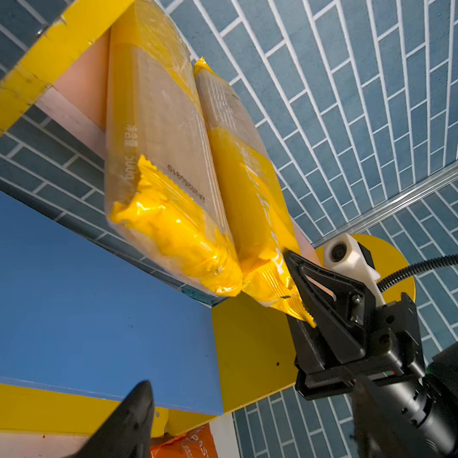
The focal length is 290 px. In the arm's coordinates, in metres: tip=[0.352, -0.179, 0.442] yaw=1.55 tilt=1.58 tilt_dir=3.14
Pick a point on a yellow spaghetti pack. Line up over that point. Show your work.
Yellow spaghetti pack: pixel (165, 211)
Where the gripper would land: left of the image
Gap right in the image: about -0.053 m, ignoring height (the point only appears right of the landing spot because of the viewpoint)
Gap up in the image: about 0.036 m
Image right, in the arm's axes = (cos(yaw), sin(yaw)) = (cos(1.55), sin(1.55)) = (0.021, 1.000)
Image up, in the arm's axes = (-sin(yaw), cos(yaw)) = (-1.000, 0.021)
Move = gap right * image right + gap up * image up = -0.053 * (0.021, 1.000) + 0.036 * (-1.000, 0.021) = (-0.037, -0.052) m
New position = tip + move = (0.352, -0.179) + (-0.037, -0.052) = (0.315, -0.231) m
Length of the move = sqrt((-0.037)^2 + (-0.052)^2) = 0.064 m
Already lined up (within 0.02 m)? 0.064 >= 0.02, so no
